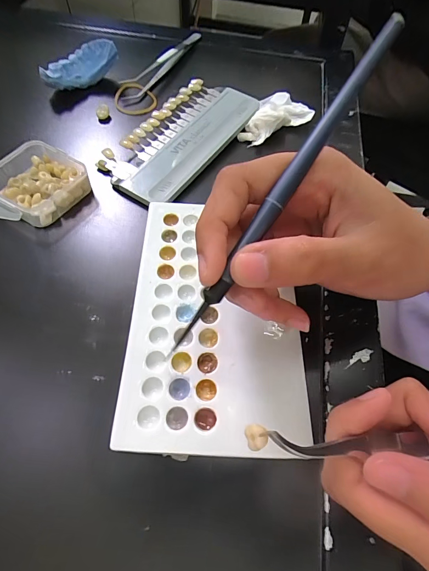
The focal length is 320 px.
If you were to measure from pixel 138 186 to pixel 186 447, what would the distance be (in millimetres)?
174

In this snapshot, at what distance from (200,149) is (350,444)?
22.5cm

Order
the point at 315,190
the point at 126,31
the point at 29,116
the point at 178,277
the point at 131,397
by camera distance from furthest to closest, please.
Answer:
1. the point at 29,116
2. the point at 126,31
3. the point at 178,277
4. the point at 131,397
5. the point at 315,190

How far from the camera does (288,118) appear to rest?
274mm

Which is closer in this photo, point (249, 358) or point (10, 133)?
point (249, 358)

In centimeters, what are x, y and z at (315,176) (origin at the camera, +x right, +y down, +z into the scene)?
(4.1, -4.5, 13.3)

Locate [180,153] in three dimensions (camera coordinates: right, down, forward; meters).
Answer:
(-0.027, -0.104, 0.253)

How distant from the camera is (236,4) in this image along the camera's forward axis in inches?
14.68

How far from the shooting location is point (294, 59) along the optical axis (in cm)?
35.2

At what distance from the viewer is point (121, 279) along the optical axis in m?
0.631

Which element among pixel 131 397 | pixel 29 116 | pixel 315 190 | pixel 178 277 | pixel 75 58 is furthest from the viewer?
pixel 29 116

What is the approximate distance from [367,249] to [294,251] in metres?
0.034

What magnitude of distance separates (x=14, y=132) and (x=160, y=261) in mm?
558

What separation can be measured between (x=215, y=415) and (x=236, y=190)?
0.104 m

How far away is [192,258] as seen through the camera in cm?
20.2

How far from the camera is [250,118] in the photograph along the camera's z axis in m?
0.273

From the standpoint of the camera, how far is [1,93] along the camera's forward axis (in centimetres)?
52.5

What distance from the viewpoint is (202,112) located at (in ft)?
0.916

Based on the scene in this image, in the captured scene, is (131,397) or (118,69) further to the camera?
(118,69)

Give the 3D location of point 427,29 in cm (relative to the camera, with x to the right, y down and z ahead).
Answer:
(31.3, -37.7, 47.5)

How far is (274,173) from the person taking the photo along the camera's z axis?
0.128 meters

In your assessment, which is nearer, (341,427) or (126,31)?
(341,427)

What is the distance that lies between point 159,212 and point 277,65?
260 mm
